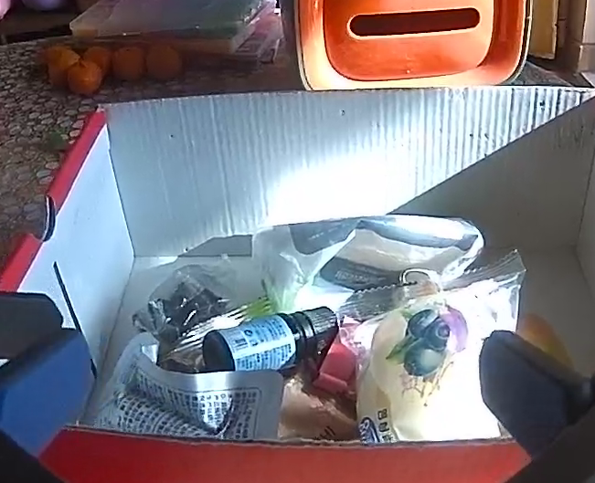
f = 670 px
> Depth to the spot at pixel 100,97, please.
24.2 in, roughly.
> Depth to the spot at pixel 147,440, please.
7.3 in, roughly.
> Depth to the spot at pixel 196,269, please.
15.9 in, roughly.
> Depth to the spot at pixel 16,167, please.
20.6 in, roughly.
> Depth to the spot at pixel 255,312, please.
13.4 in, roughly.
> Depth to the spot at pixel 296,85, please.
23.9 in, roughly.
